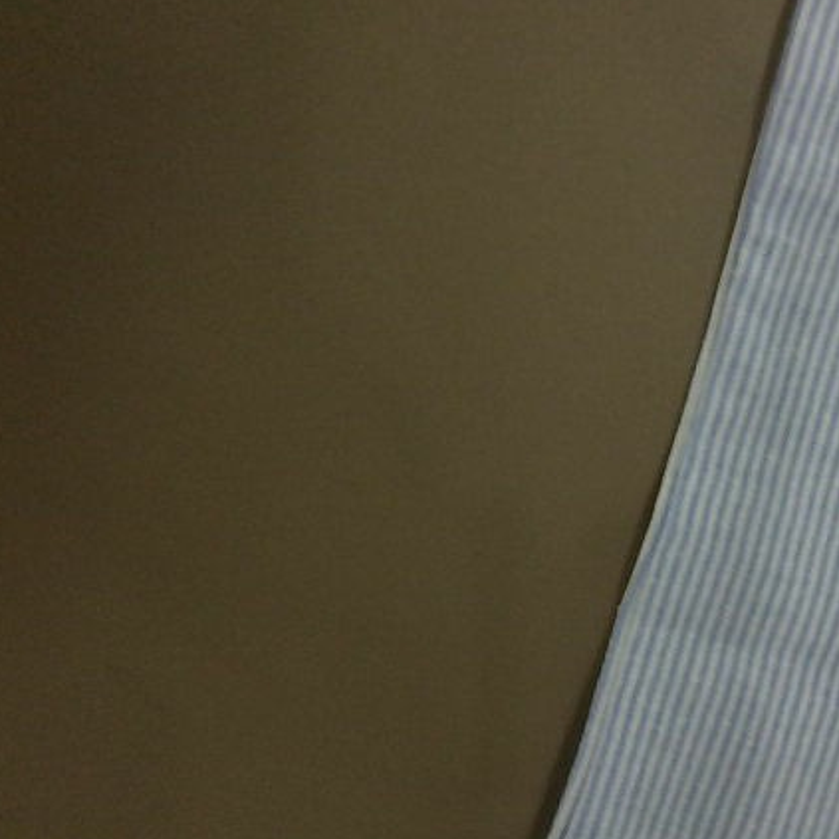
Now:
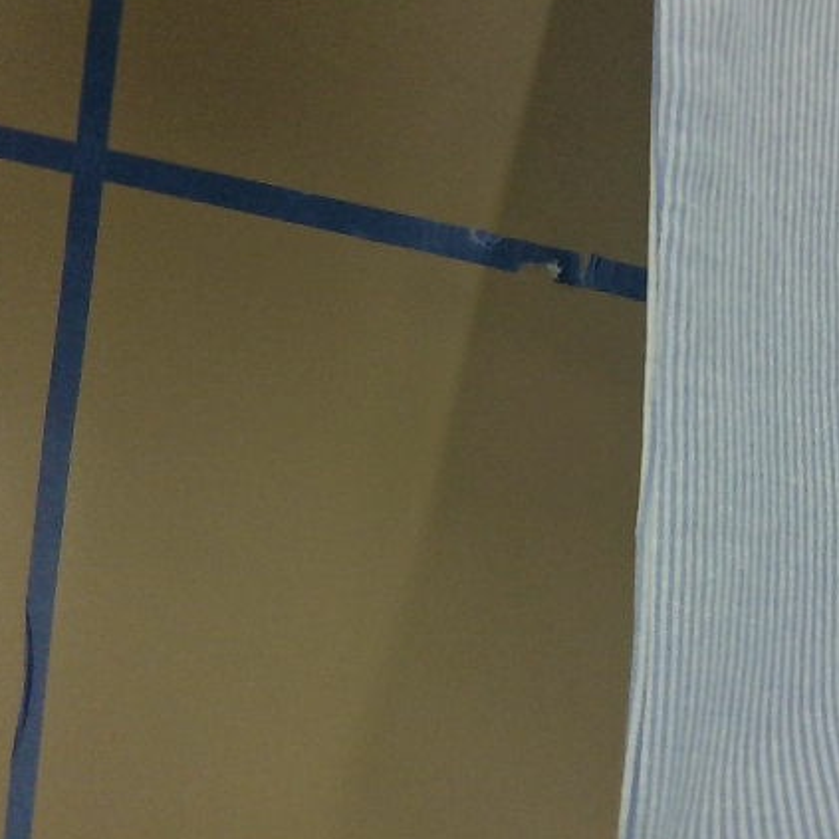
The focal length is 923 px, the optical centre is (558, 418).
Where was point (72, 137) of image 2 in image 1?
out of view
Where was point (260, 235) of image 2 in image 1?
out of view
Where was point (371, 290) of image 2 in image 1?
out of view
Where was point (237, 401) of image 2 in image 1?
out of view
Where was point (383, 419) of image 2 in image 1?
out of view
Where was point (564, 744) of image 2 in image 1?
out of view
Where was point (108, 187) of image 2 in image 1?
out of view
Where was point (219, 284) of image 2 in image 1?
out of view
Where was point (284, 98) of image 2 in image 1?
out of view
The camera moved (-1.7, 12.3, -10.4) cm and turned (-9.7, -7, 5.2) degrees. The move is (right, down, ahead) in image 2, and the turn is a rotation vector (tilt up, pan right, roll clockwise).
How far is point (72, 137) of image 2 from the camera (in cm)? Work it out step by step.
In image 1: out of view, so can't triangulate
Depth by eye ≈ 27.2 cm
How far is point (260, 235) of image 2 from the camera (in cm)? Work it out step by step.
In image 1: out of view, so can't triangulate
Depth by eye ≈ 28.2 cm
